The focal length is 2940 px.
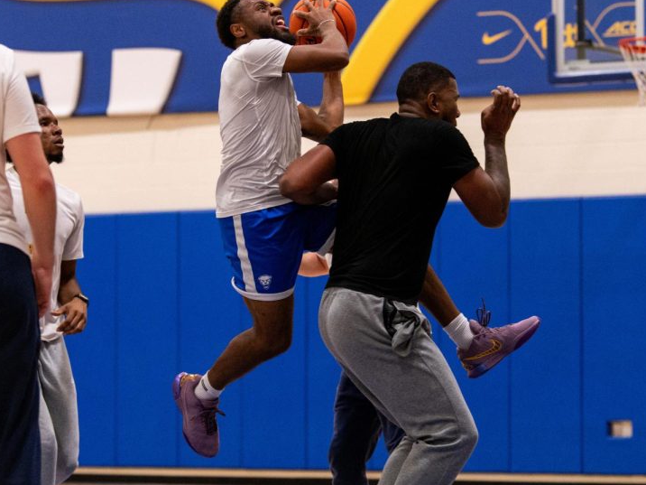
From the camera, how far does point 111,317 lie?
24579 mm

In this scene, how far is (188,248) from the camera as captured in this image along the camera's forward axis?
24.1 metres

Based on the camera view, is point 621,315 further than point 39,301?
Yes

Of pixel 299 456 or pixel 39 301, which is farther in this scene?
pixel 299 456

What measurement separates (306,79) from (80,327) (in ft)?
44.3

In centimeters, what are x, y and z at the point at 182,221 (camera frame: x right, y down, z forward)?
(-115, -17, 2403)

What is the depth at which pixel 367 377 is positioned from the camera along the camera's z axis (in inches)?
390

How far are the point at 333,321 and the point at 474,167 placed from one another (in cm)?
71

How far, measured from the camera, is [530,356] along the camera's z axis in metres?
22.5

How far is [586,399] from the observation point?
2229 cm

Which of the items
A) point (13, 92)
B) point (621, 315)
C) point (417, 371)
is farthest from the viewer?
point (621, 315)

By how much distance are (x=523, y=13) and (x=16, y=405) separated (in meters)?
15.6

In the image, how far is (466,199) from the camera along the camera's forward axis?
10.0 metres

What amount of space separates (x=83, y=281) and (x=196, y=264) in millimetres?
1279

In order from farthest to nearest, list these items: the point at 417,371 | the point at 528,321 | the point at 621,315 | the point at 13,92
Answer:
the point at 621,315 > the point at 528,321 > the point at 417,371 > the point at 13,92

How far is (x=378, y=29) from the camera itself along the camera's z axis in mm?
23402

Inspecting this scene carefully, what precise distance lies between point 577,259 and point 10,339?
15.2 meters

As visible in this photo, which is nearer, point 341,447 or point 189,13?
point 341,447

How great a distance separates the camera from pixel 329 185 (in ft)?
35.6

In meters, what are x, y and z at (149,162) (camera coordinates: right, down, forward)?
(-1.47, -0.68, 24.85)

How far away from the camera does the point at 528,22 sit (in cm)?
2267

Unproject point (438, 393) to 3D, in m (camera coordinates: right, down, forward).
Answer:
(0.38, 0.50, 9.78)

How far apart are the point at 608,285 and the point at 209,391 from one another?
1078 centimetres
